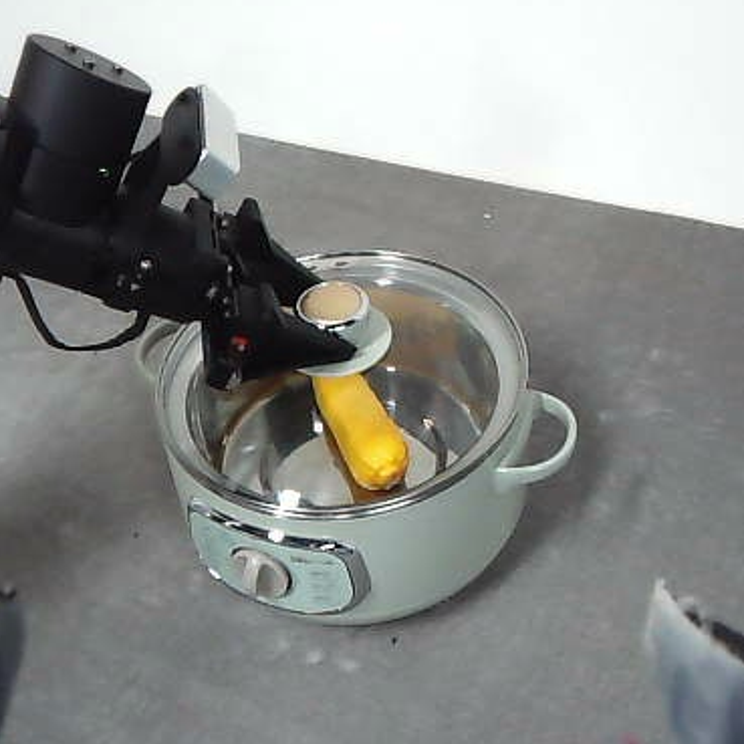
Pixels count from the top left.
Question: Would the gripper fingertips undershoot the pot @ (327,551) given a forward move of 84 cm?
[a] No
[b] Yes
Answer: a

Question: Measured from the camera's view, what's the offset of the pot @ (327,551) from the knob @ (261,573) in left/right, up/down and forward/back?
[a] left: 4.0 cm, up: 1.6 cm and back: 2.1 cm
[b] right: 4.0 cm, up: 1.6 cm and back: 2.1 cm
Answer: b

